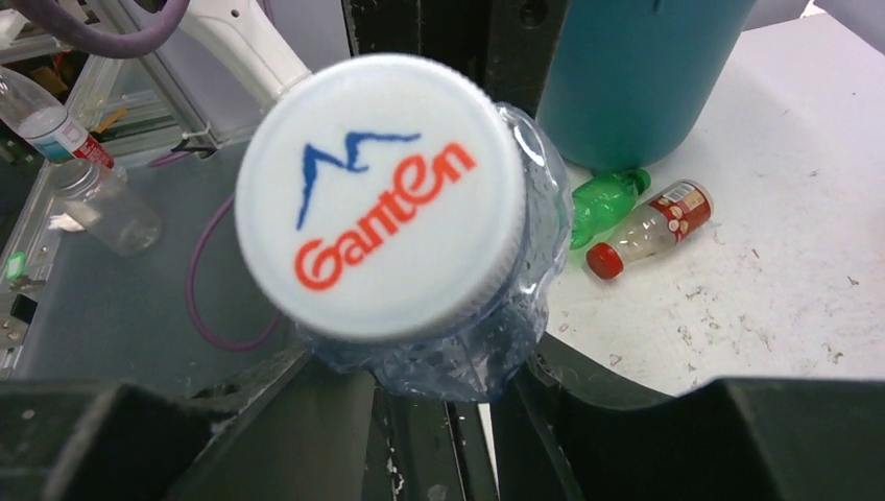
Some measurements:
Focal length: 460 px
Of the white cap and the teal bin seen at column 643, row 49, the one the claw is nearest to is the white cap.
Along the camera's viewing axis, the green bottle is 51.6 cm out.
The horizontal offset in the image from the tool tip to the green bottle is 19.5 cm right.
